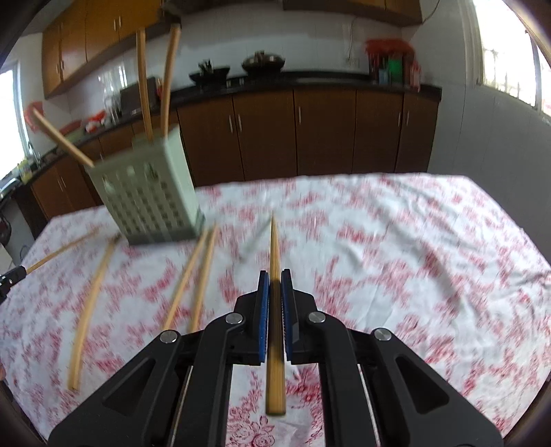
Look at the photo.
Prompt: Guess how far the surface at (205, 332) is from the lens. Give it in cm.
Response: 6.9cm

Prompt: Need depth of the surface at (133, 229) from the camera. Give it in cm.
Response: 25.6cm

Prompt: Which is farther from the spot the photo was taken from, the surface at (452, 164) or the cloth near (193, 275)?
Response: The surface at (452, 164)

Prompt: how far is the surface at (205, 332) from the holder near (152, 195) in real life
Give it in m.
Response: 0.212m

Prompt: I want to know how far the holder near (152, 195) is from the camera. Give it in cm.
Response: 22.5cm

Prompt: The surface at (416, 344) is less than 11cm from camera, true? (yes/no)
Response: No

